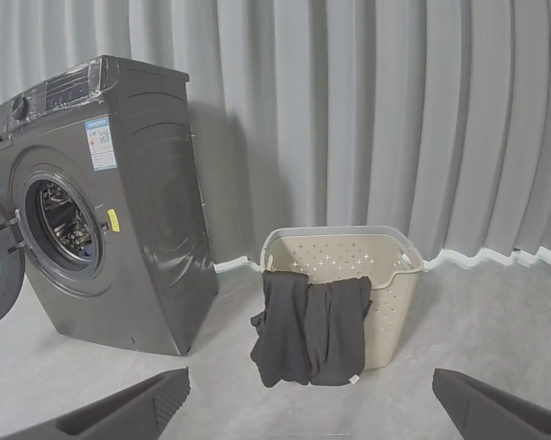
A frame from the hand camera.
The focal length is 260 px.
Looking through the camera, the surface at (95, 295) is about 0.70 metres away.
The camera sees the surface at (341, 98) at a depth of 0.95 metres.
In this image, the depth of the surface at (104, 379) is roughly 0.68 metres.
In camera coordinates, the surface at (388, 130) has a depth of 0.98 metres.
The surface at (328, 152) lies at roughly 1.07 metres from the camera.
